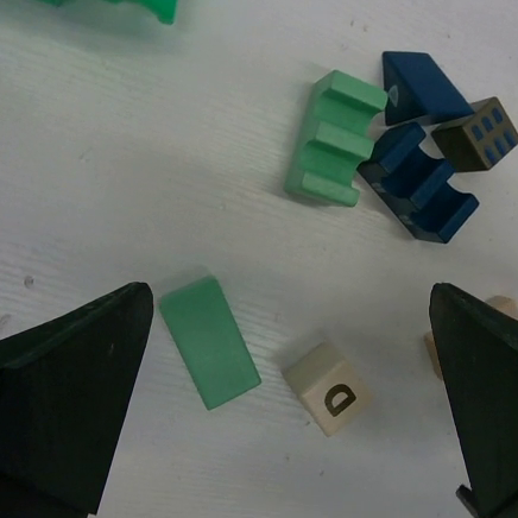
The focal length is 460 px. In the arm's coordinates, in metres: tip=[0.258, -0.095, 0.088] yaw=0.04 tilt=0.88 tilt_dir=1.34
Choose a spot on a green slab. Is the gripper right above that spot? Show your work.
Green slab: pixel (207, 340)
Spot straight below the gripper: (235, 284)
Error right in the image ≈ -0.016 m
Error up in the image ≈ -0.024 m
Image right, in the arm's axes = (cos(yaw), sin(yaw)) = (cos(0.04), sin(0.04)) = (0.999, 0.040)
Image up, in the arm's axes = (-sin(yaw), cos(yaw)) = (-0.040, 0.999)
Move = error right · image right + error up · image up = -0.016 · (0.999, 0.040) + (-0.024) · (-0.040, 0.999) = (-0.015, -0.025) m
Goal = tip + move = (0.258, -0.095) + (-0.015, -0.025) = (0.243, -0.120) m
Distance to move = √((-0.015)² + (-0.025)²) = 0.029 m
Lined up (within 0.02 m)? 0.029 ≥ 0.02, so no
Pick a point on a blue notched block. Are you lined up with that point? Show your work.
Blue notched block: pixel (419, 182)
Spot straight below the gripper: (235, 284)
Error right in the image ≈ 0.089 m
Error up in the image ≈ 0.053 m
Image right, in the arm's axes = (cos(yaw), sin(yaw)) = (cos(0.04), sin(0.04)) = (0.999, 0.040)
Image up, in the arm's axes = (-sin(yaw), cos(yaw)) = (-0.040, 0.999)
Move = error right · image right + error up · image up = 0.089 · (0.999, 0.040) + 0.053 · (-0.040, 0.999) = (0.087, 0.057) m
Goal = tip + move = (0.258, -0.095) + (0.087, 0.057) = (0.345, -0.038) m
Distance to move = √(0.087² + 0.057²) = 0.104 m
Lined up (within 0.02 m)? 0.104 ≥ 0.02, so no
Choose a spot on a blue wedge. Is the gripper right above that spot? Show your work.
Blue wedge: pixel (423, 83)
Spot straight below the gripper: (235, 284)
Error right in the image ≈ 0.091 m
Error up in the image ≈ 0.104 m
Image right, in the arm's axes = (cos(yaw), sin(yaw)) = (cos(0.04), sin(0.04)) = (0.999, 0.040)
Image up, in the arm's axes = (-sin(yaw), cos(yaw)) = (-0.040, 0.999)
Move = error right · image right + error up · image up = 0.091 · (0.999, 0.040) + 0.104 · (-0.040, 0.999) = (0.087, 0.108) m
Goal = tip + move = (0.258, -0.095) + (0.087, 0.108) = (0.345, 0.013) m
Distance to move = √(0.087² + 0.108²) = 0.139 m
Lined up (within 0.02 m)? 0.139 ≥ 0.02, so no
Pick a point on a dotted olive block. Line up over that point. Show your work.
Dotted olive block: pixel (479, 136)
Spot straight below the gripper: (235, 284)
Error right in the image ≈ 0.123 m
Error up in the image ≈ 0.079 m
Image right, in the arm's axes = (cos(yaw), sin(yaw)) = (cos(0.04), sin(0.04)) = (0.999, 0.040)
Image up, in the arm's axes = (-sin(yaw), cos(yaw)) = (-0.040, 0.999)
Move = error right · image right + error up · image up = 0.123 · (0.999, 0.040) + 0.079 · (-0.040, 0.999) = (0.120, 0.084) m
Goal = tip + move = (0.258, -0.095) + (0.120, 0.084) = (0.378, -0.011) m
Distance to move = √(0.120² + 0.084²) = 0.146 m
Lined up to begin with (within 0.02 m)? 0.146 ≥ 0.02, so no
